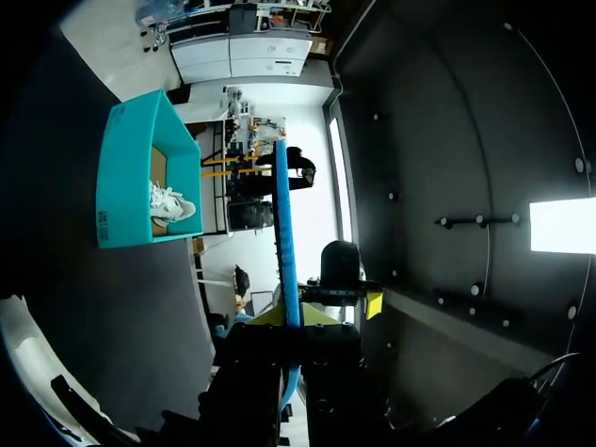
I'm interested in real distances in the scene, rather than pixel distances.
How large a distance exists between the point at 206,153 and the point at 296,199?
171.5 cm

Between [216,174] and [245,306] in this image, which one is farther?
[245,306]

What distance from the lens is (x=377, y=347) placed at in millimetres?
3183

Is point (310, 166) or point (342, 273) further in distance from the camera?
point (310, 166)

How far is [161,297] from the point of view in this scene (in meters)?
0.463

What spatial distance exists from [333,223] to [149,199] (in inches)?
132.07

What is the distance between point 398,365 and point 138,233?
166.66 inches

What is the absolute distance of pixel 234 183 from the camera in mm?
2550

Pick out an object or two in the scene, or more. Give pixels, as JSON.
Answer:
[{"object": "insole", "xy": [285, 232]}]

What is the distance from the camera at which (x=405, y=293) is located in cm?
251.3

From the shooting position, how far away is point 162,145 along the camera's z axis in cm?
47.6

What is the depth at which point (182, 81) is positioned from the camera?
6.952 feet

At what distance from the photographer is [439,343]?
1.899m

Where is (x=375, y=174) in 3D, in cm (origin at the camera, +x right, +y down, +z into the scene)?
(136.2, -86.9, 325.7)

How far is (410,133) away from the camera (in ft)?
7.718

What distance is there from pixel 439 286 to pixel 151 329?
2.942 meters

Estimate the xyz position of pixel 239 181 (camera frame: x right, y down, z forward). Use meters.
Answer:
(-0.759, -0.554, 2.476)
